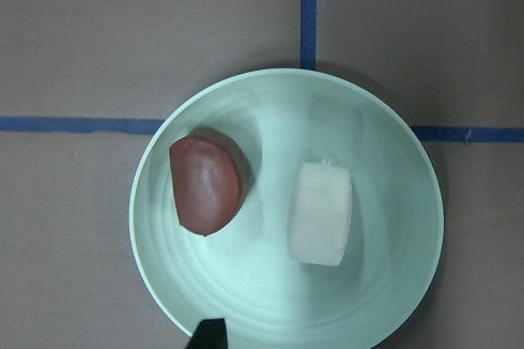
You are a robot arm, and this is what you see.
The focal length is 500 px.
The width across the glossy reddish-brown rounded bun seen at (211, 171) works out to 46 mm.
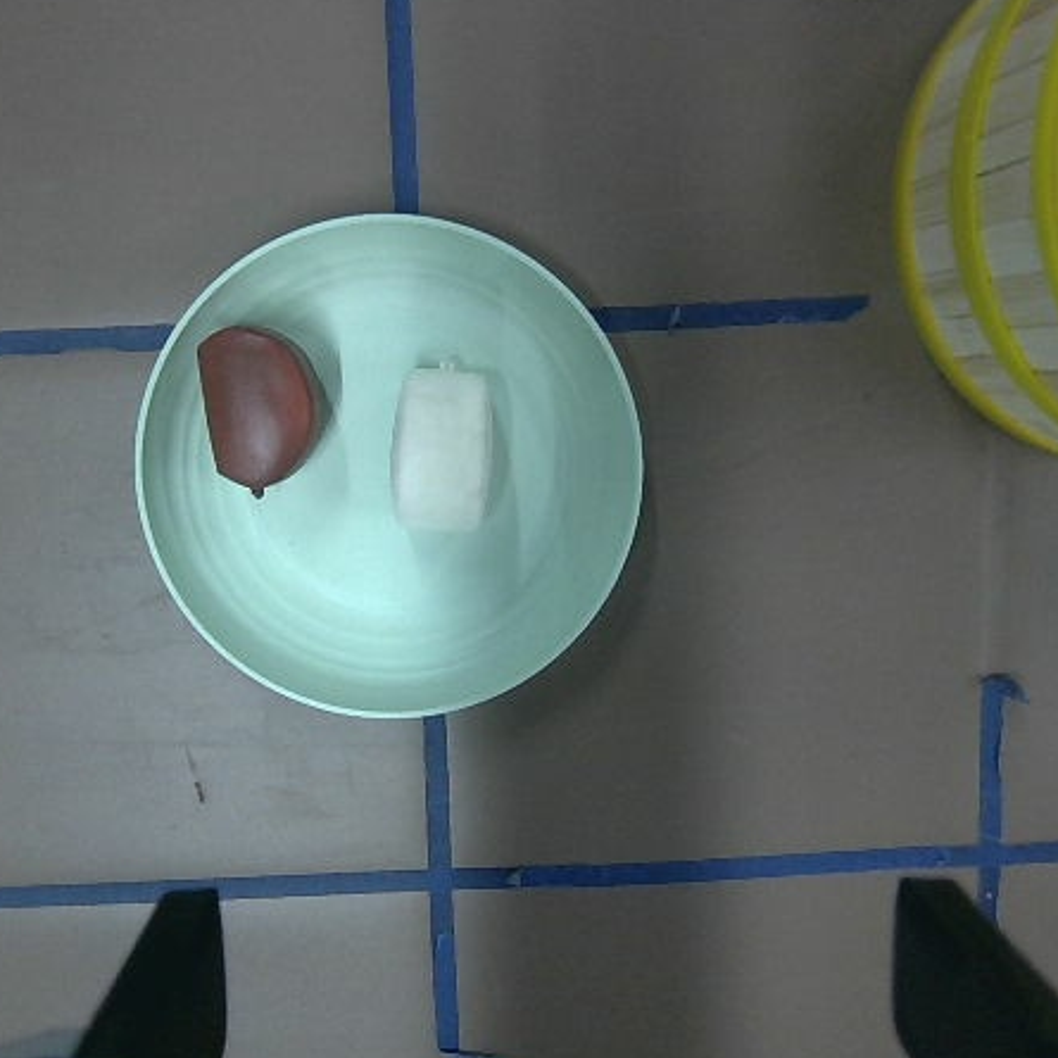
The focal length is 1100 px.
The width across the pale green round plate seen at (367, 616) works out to 199 mm.
